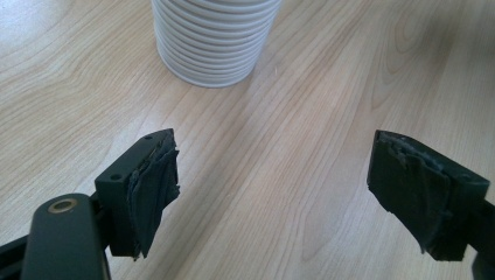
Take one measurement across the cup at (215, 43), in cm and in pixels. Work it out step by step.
Physical size ≈ 6.6 cm
Endpoints: (157, 43), (263, 43)
Size in the image = 263 - 157 = 106 px
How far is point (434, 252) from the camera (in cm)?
6.6
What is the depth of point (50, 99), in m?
0.145
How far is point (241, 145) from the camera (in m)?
0.162
